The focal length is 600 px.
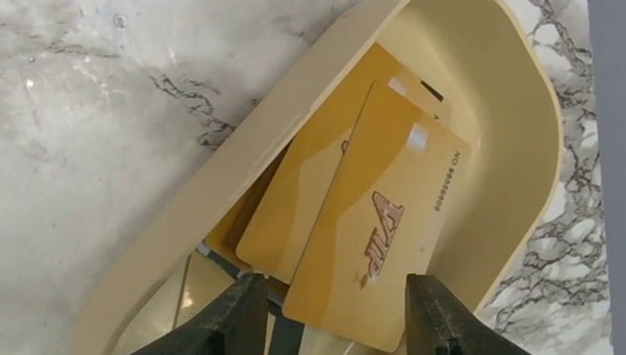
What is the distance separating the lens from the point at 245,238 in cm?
18.8

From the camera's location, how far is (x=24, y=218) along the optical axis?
17.4 cm

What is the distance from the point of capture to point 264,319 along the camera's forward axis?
140 millimetres

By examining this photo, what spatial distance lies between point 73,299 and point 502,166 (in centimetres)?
16.4

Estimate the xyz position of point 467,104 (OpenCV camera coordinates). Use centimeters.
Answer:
(6.3, -3.0, 24.0)

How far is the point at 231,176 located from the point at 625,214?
0.277m

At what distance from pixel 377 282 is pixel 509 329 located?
0.108 meters

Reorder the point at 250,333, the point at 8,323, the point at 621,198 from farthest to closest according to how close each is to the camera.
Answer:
the point at 621,198 > the point at 8,323 > the point at 250,333

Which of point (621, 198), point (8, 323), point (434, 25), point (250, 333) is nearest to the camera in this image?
point (250, 333)

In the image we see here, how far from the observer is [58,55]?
17.6 cm

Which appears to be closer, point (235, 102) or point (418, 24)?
point (235, 102)

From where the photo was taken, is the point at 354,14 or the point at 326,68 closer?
the point at 326,68

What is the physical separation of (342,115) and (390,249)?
0.171ft

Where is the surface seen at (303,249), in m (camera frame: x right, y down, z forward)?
(-0.003, 0.024, 0.199)

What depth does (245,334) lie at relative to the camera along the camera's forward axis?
11.8 centimetres

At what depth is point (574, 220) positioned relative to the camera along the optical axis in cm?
30.4

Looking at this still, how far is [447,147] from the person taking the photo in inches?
8.87

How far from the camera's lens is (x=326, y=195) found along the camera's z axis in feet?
0.661

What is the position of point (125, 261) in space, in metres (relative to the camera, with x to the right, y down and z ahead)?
(-0.054, 0.025, 0.178)

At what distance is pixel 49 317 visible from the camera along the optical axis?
0.178m

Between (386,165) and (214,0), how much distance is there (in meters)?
0.078

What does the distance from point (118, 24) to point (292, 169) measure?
0.067 meters

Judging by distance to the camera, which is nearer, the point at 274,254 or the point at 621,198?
the point at 274,254
